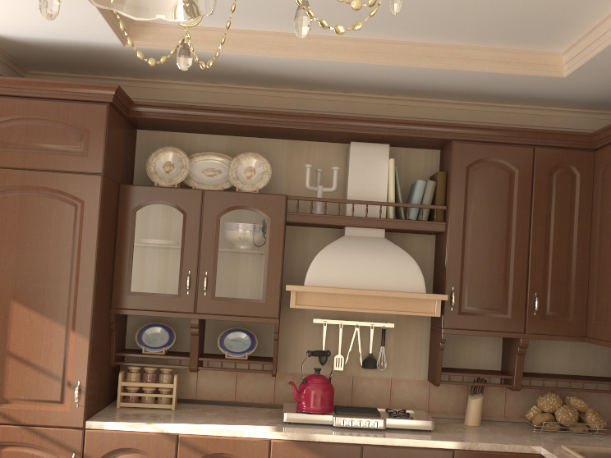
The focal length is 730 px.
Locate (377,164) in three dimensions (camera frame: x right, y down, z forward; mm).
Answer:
(362, -324, 3679)

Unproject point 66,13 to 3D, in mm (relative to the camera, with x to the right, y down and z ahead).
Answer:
(-941, -850, 2914)

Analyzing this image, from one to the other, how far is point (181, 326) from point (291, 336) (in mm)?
579

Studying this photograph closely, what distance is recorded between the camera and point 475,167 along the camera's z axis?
357 centimetres

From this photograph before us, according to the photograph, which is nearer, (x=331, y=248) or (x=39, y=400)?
(x=39, y=400)

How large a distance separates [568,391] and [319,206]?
1.54 meters

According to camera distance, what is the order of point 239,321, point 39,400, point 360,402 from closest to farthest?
point 39,400 < point 239,321 < point 360,402

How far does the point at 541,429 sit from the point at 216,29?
96.0 inches

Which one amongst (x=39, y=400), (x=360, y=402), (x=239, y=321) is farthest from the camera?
(x=360, y=402)

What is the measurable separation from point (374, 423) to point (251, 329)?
853 mm

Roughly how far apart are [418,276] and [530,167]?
0.78 meters

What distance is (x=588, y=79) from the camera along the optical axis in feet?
10.9

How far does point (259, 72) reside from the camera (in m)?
3.57

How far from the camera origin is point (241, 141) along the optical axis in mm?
3854

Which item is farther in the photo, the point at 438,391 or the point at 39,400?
the point at 438,391

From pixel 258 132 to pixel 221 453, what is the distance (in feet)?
5.18

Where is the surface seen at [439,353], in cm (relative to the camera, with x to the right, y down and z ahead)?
(66, 61, 355)

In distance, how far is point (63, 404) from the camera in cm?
316

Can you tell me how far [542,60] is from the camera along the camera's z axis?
3.31 m

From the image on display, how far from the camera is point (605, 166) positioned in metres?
3.47

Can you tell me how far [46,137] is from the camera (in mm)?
3236

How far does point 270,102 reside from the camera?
3.85 m
